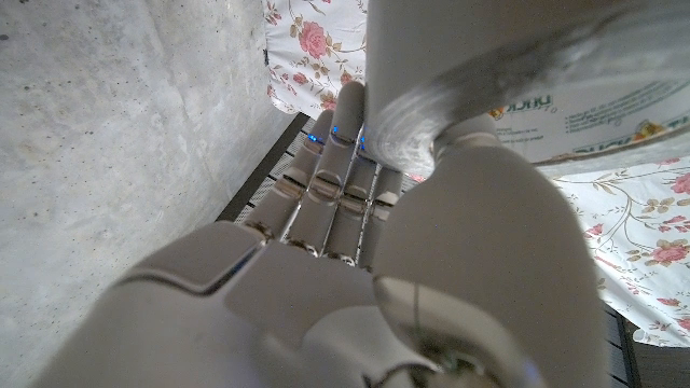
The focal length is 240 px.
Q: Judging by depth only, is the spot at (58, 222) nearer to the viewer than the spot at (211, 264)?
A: No.
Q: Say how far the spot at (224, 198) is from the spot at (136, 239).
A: 38.6 centimetres.
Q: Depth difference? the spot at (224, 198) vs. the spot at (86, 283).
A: 44.9 centimetres.
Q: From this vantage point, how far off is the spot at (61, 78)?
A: 38.1 centimetres.
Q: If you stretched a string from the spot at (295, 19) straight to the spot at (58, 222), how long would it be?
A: 62.2 centimetres.
